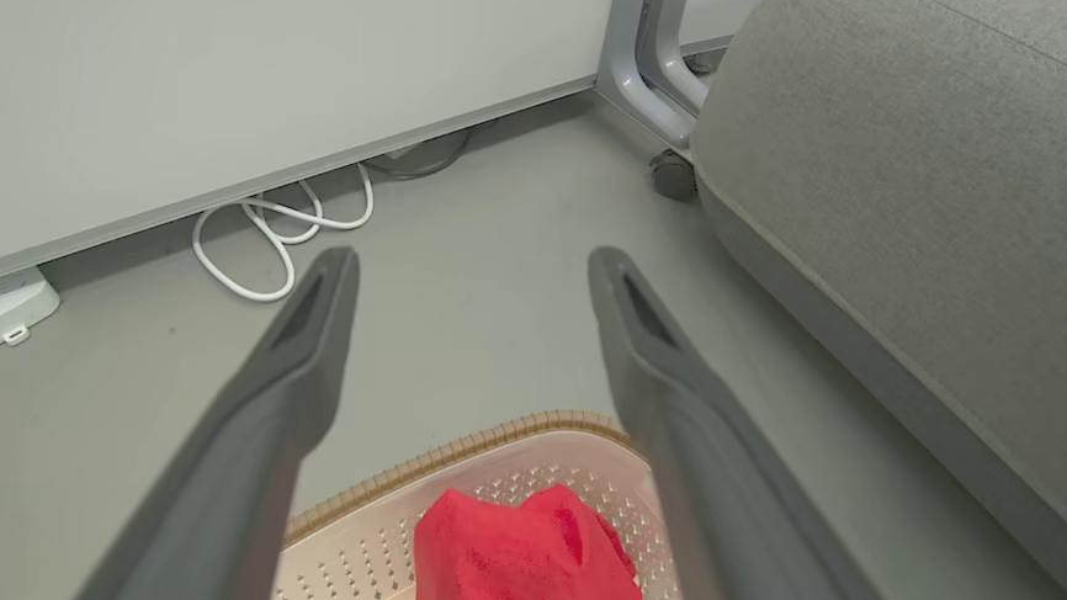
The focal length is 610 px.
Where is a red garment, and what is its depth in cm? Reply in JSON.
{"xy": [523, 585], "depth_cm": 28.9}
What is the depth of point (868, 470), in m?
0.501
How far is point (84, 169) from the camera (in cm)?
50.8
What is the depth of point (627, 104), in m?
0.753
